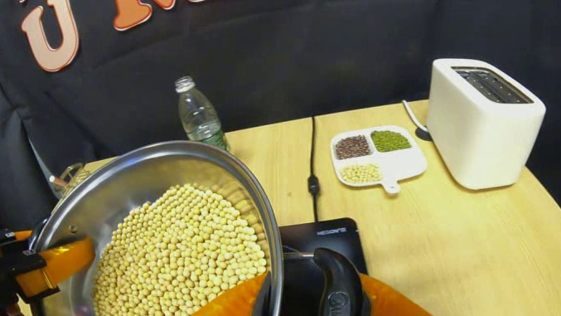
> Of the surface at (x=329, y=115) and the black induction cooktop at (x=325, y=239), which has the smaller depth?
the black induction cooktop at (x=325, y=239)
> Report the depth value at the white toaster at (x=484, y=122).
about 25.1 centimeters
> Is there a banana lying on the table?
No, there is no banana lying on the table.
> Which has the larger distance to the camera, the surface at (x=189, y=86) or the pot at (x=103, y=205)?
the surface at (x=189, y=86)
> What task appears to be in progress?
Handling a metal pan of soybeans
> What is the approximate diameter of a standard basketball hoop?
A standard basketball hoop is approximately 46 centimetres in diameter.
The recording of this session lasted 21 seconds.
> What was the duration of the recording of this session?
The recording lasted 21 seconds.
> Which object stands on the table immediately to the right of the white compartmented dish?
A white toaster stands immediately to the right of the dish.
